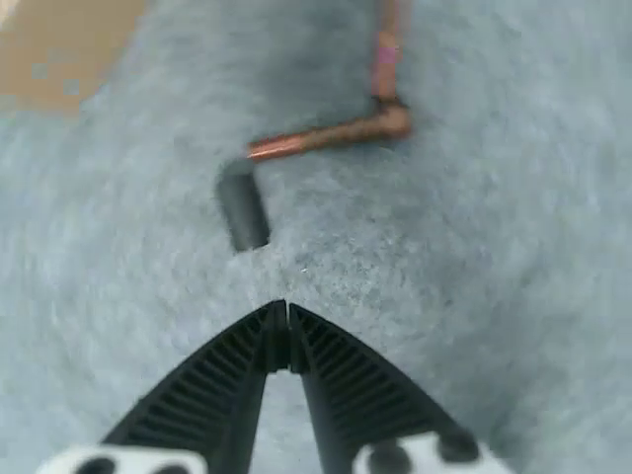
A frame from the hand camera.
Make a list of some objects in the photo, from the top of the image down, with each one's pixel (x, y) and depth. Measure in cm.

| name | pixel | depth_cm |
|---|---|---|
| copper pipe | [388, 53] | 19.2 |
| brown cardboard piece | [55, 54] | 18.1 |
| copper pipe | [392, 119] | 19.0 |
| black rubber cylinder | [239, 197] | 20.1 |

